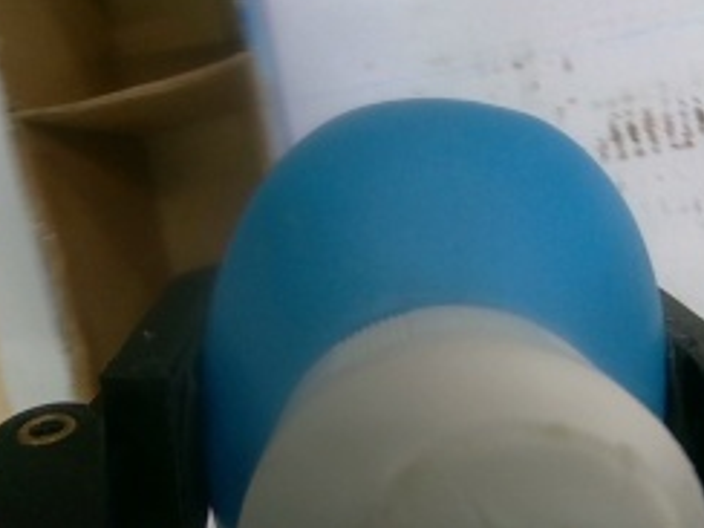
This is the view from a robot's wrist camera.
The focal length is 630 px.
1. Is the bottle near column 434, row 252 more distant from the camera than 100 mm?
Nope.
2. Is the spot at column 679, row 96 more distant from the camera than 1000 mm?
Nope.
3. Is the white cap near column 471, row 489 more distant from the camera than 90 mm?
Nope.
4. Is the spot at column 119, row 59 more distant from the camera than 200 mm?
Yep.
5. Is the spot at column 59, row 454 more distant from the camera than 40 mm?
Yep.
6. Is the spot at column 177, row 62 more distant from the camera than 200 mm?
Yep.
